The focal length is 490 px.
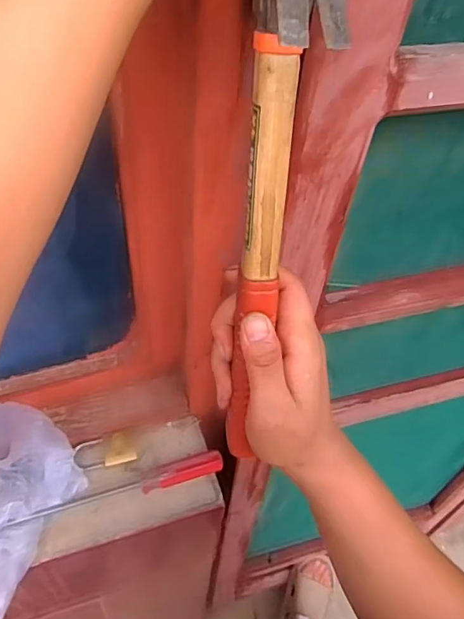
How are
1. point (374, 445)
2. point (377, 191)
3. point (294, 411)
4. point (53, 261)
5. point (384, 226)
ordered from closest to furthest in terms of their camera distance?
point (294, 411) < point (377, 191) < point (384, 226) < point (53, 261) < point (374, 445)

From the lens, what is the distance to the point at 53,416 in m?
0.544

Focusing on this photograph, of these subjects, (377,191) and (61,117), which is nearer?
(61,117)

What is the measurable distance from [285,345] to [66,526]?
361 millimetres

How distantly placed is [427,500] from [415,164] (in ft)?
3.575

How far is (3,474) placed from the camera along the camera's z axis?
1.573 feet

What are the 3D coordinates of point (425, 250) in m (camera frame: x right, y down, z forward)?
(0.173, -0.054, 0.432)

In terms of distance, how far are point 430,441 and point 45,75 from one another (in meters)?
1.124

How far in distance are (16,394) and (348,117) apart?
421 mm

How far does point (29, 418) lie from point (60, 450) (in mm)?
48

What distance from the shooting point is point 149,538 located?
1.372 m

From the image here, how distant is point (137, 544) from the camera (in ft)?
4.485

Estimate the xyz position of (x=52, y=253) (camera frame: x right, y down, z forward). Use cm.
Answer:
(-22.0, -7.0, 58.9)

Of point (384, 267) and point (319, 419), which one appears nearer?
point (319, 419)

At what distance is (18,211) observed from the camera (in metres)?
0.169

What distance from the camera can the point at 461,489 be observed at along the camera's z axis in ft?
3.821

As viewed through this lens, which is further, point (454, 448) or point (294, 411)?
point (454, 448)

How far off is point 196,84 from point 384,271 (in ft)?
0.809

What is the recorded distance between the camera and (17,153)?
16.0 cm

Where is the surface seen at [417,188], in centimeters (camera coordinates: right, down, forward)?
(14.4, -9.5, 37.0)

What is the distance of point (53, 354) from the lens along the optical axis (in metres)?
0.597

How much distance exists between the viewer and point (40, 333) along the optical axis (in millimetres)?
587

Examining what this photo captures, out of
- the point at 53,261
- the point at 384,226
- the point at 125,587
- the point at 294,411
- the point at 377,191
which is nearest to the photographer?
the point at 294,411
